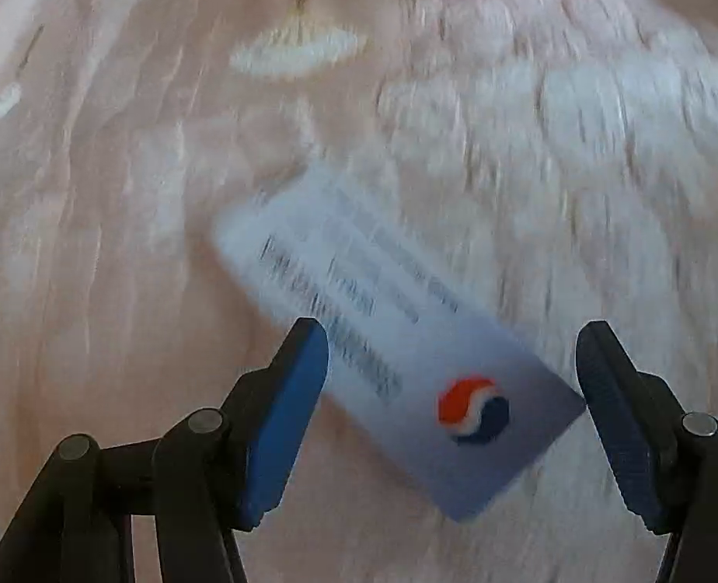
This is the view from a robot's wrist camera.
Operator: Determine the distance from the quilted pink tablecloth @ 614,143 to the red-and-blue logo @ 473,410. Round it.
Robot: 10 cm
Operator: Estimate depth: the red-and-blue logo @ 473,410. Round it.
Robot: 13 cm
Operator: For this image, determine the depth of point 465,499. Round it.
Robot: 12 cm
